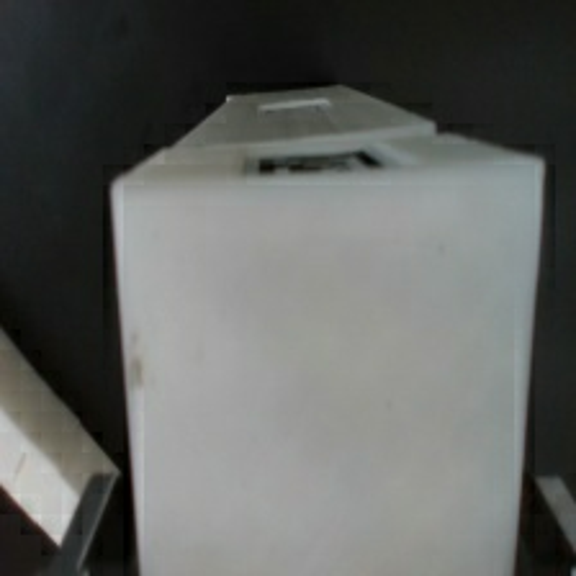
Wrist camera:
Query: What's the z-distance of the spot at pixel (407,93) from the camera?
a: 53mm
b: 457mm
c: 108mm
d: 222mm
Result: d
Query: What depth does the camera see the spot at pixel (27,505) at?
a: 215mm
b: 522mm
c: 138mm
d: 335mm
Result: a
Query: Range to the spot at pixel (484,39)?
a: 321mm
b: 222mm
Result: b
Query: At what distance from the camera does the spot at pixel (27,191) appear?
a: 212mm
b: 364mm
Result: a
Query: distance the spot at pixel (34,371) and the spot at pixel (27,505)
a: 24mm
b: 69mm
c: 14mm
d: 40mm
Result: d
